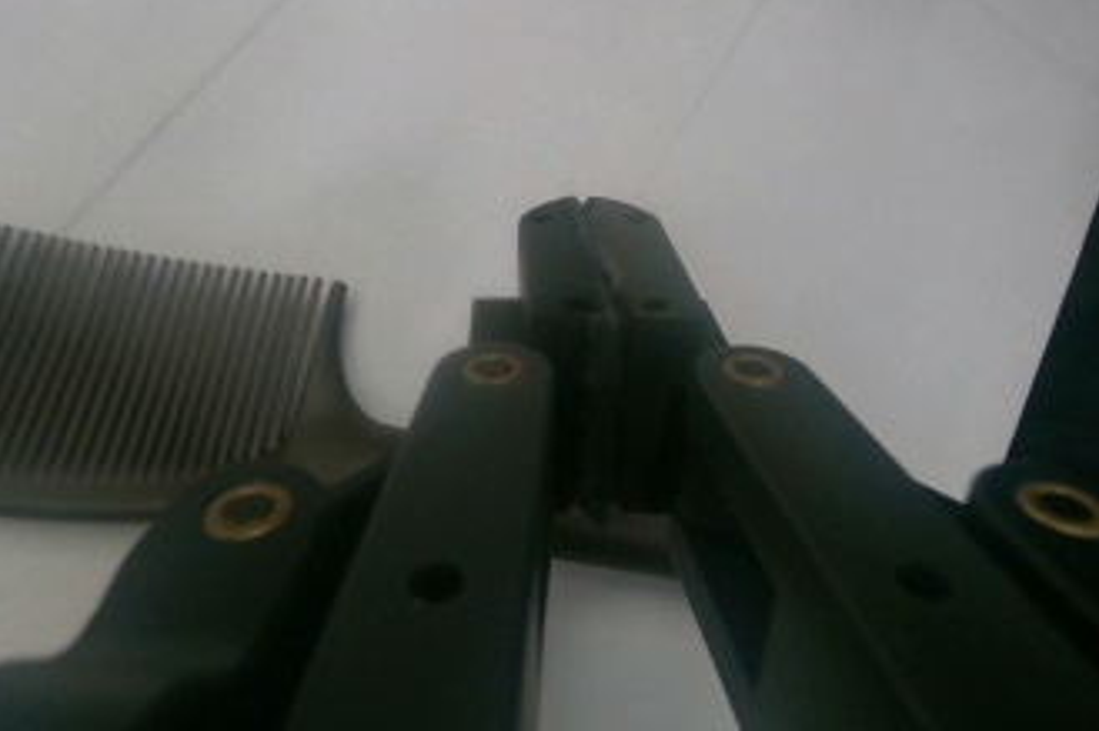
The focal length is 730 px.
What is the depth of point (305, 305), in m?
0.147
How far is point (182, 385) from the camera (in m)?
0.136
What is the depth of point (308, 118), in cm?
15.8
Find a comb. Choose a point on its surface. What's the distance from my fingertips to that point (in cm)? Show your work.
Where the fingertips would meet: pixel (566, 299), depth ≈ 10.8 cm
Comb: pixel (58, 372), depth ≈ 13.4 cm
Ahead = object depth - fingertip depth = 13.4 - 10.8 = 2.6 cm
Right of the fingertips ≈ -9.3 cm
Down from the fingertips ≈ 1.2 cm
Total distance = √(ahead² + right² + down²) = √(2.6² + (-9.3)² + 1.2²) = 9.7 cm
